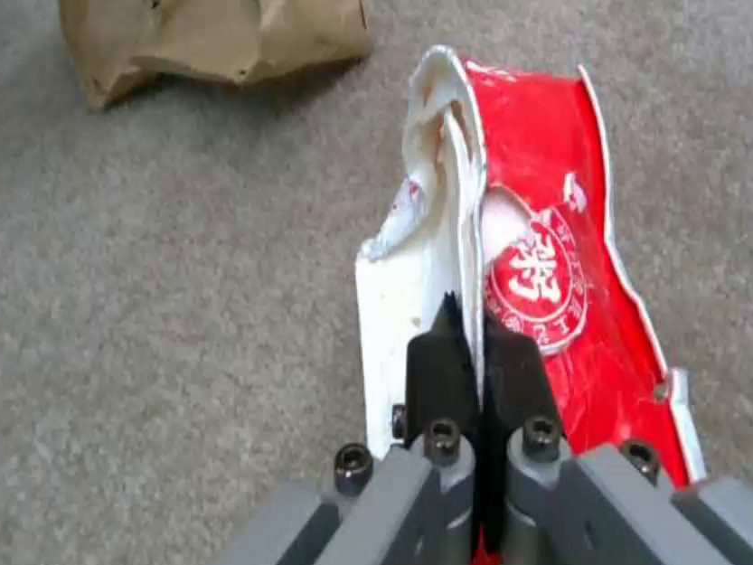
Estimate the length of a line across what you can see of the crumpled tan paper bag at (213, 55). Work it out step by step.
True span ≈ 15.3 cm
Endpoints: (70, 55), (367, 55)
Span in the image = 367 − 70 = 297 px
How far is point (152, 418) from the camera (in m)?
0.156
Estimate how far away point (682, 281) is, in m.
0.167
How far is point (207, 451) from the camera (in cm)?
14.8
